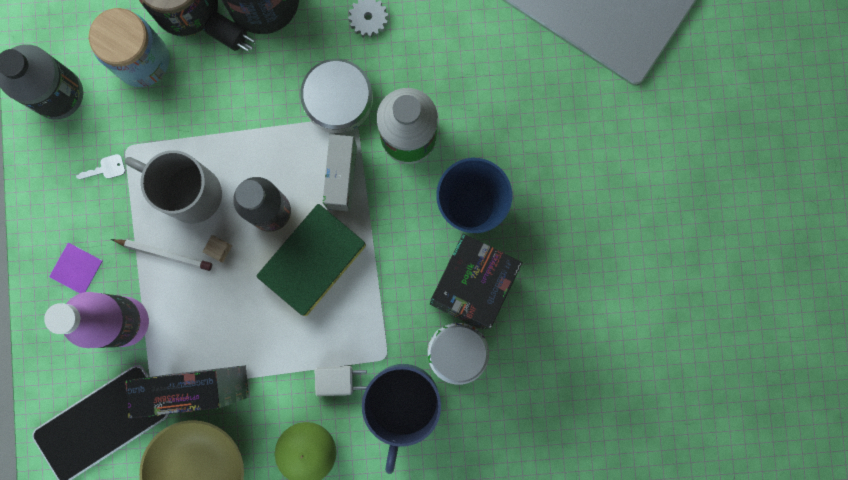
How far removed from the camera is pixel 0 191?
2038 mm

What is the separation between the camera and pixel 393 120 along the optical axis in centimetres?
118.6

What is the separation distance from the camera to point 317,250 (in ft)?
4.19

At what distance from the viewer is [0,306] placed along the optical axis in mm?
2019

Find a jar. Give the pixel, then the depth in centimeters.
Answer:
(128, 47), 122.2 centimeters

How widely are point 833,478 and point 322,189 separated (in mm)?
696

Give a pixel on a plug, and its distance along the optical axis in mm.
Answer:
(336, 381), 1277 mm

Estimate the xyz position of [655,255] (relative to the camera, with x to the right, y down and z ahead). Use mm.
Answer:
(278, 19, 1313)

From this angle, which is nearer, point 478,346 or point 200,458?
point 478,346

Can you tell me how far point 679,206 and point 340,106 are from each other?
0.42m

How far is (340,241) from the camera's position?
1.28m

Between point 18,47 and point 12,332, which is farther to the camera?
point 12,332

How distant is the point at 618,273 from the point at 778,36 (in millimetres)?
352

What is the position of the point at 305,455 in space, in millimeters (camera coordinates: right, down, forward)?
(-133, 242, 1228)

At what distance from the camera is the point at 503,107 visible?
52.31 inches

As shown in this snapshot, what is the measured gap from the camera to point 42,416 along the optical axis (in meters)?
1.30

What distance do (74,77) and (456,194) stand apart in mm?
477

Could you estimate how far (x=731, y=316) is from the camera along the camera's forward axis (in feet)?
4.29
